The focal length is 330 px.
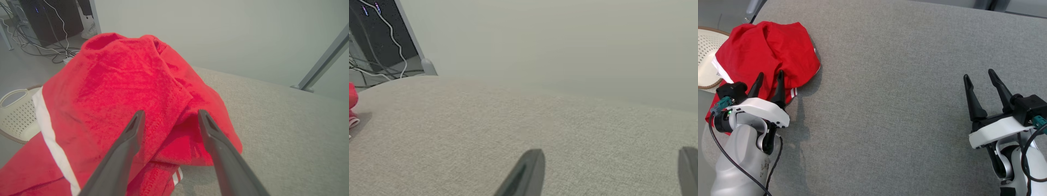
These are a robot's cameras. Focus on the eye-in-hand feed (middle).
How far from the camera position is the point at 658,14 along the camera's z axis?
1.812 feet

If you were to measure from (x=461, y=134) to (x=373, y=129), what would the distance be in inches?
4.88

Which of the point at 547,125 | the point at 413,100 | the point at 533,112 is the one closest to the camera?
the point at 547,125

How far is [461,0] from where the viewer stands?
85.7 centimetres

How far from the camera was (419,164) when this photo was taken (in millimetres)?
326

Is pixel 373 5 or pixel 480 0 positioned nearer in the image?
pixel 480 0

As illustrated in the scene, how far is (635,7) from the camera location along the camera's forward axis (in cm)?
57.4

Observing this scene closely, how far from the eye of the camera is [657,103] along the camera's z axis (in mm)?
629

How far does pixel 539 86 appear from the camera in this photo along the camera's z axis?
0.822 m

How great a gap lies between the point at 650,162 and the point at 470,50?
74.0cm

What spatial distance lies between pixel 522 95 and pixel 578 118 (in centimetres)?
11.8

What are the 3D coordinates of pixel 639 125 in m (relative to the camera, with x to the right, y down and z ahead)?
(0.110, 0.026, 0.306)

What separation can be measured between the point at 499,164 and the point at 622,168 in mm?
107

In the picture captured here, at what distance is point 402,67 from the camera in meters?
1.727

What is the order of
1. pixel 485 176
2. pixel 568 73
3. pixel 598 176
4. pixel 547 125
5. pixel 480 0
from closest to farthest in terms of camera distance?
pixel 598 176
pixel 485 176
pixel 547 125
pixel 568 73
pixel 480 0

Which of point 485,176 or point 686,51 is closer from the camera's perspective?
point 485,176

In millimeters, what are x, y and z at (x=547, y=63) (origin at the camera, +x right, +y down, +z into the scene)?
(56, -79, 773)

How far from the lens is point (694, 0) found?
19.72 inches

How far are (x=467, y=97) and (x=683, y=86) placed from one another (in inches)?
15.03

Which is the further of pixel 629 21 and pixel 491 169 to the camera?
pixel 629 21

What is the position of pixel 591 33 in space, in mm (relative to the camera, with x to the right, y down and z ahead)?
(135, -130, 660)

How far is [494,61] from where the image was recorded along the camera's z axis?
34.89 inches

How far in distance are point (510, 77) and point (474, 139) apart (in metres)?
0.540
